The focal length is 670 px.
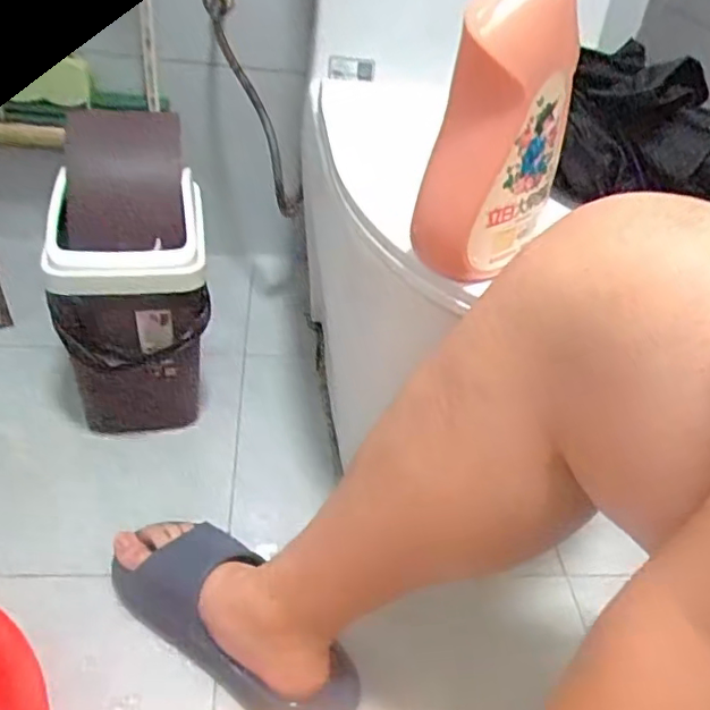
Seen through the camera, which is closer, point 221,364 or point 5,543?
point 5,543

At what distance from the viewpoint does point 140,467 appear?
85.1cm

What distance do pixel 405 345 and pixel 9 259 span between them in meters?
0.815

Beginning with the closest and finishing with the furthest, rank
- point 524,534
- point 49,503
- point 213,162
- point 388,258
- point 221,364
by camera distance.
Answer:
point 524,534, point 388,258, point 49,503, point 221,364, point 213,162

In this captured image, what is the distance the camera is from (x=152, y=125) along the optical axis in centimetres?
86.1

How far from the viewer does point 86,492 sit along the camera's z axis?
80.6 centimetres

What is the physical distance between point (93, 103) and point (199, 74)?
16.9 cm

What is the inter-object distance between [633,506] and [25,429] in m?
0.755

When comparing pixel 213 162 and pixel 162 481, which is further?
pixel 213 162

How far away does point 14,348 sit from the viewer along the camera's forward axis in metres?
0.990

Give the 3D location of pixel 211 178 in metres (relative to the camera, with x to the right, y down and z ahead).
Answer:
(-0.283, -0.348, 1.320)

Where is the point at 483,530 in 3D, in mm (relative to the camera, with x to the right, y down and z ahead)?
(82, 112, 427)

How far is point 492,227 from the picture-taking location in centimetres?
46.2

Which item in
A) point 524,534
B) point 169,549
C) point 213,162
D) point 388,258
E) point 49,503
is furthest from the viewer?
point 213,162

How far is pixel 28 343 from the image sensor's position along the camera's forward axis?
1.006m

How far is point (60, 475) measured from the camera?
2.681 feet

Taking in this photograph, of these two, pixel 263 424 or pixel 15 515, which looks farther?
pixel 263 424

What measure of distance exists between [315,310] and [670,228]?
0.828 m

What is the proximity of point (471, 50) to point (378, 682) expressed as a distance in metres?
0.600

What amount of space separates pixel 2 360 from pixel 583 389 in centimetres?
87.1

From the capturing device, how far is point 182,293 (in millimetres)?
766

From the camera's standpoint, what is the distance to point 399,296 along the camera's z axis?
1.795ft

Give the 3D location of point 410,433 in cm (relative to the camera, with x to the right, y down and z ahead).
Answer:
(3.7, 5.2, 44.5)
